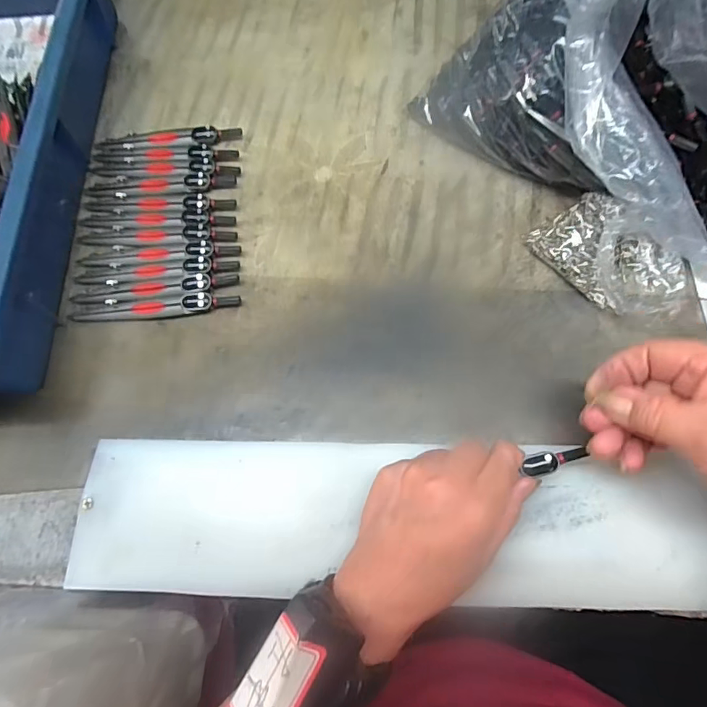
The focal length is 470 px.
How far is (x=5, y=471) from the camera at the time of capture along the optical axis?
32.9 centimetres

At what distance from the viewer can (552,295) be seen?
35.0 cm

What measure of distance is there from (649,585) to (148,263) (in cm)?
40.3

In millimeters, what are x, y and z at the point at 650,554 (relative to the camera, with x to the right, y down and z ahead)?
(175, 118, 279)

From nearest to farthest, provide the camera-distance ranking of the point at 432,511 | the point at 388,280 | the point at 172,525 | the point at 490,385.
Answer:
1. the point at 432,511
2. the point at 172,525
3. the point at 490,385
4. the point at 388,280

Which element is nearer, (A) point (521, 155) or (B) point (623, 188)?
(B) point (623, 188)

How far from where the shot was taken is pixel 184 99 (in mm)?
440

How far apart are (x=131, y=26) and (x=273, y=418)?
1.417ft

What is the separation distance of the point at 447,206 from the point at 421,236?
3.4 centimetres

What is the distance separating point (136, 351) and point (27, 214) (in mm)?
115

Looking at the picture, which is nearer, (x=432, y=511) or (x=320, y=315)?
(x=432, y=511)

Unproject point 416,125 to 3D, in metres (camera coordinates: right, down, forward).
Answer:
(0.055, -0.200, 0.416)

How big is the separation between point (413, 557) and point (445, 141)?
333mm

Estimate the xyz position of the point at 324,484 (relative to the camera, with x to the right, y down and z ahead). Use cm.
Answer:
(-1.8, 8.4, 30.5)

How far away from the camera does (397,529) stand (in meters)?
0.255

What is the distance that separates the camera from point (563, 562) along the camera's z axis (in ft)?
0.935

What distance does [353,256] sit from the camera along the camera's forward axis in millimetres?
375

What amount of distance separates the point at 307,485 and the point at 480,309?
17.7 centimetres

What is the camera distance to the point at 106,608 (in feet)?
0.998

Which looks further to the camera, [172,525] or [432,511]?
[172,525]

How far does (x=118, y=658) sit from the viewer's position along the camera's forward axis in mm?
269

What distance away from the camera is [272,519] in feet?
0.989

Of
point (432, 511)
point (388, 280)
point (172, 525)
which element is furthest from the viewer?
point (388, 280)
